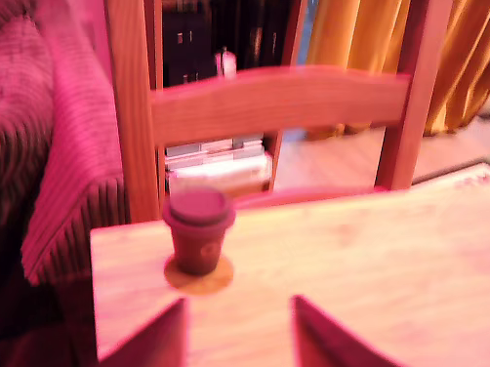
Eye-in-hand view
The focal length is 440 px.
breadth of the cup @ column 199, row 214 ... 3.2 cm
depth of the cup @ column 199, row 214 ... 21.0 cm
